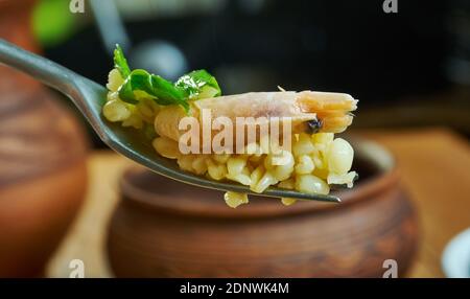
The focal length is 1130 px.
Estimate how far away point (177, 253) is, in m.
0.336
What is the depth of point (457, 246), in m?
0.366
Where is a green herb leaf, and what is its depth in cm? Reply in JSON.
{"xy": [163, 86], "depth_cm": 27.7}
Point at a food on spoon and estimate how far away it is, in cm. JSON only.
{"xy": [267, 107], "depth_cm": 26.7}
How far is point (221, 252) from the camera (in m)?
0.331
